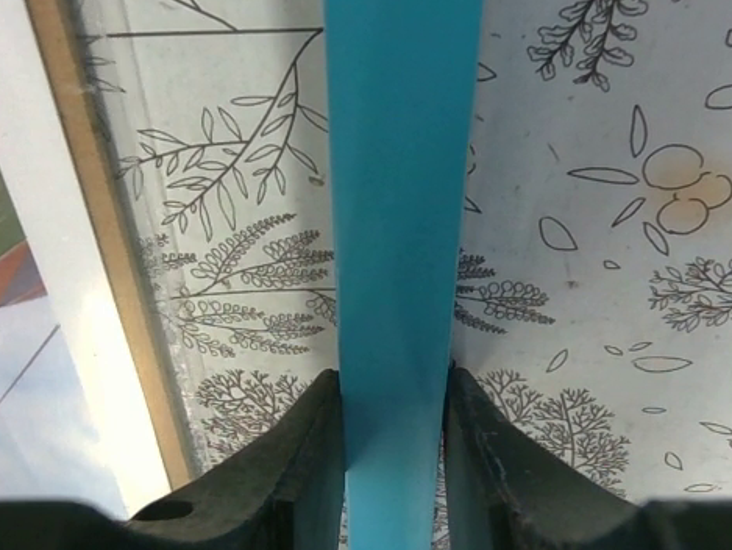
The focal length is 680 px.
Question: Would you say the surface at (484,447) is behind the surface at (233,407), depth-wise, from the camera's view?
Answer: no

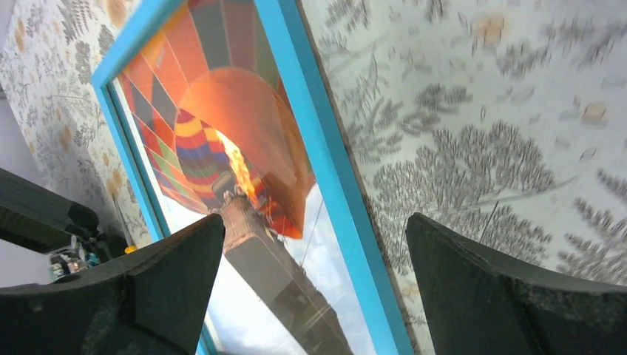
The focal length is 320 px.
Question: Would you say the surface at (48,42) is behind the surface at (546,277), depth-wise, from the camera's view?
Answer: yes

